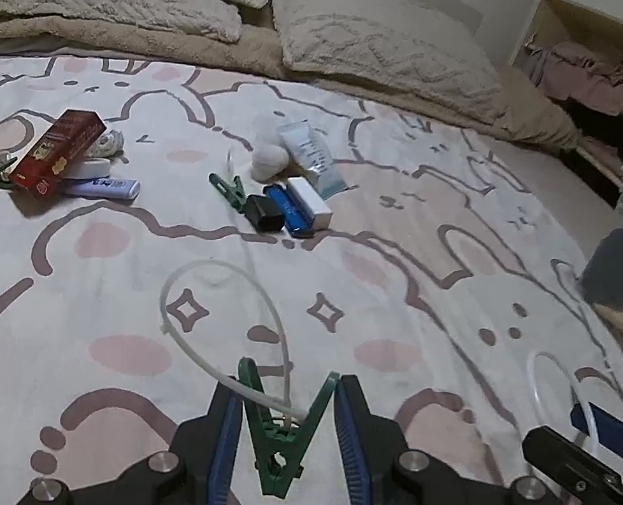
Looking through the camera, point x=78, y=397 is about 16.5 cm away.
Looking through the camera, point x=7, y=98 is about 40.4 cm away.
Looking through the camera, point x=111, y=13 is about 61.5 cm away.
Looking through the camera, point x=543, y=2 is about 115.6 cm away.
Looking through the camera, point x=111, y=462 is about 14.6 cm away.
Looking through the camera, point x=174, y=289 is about 24.6 cm away.
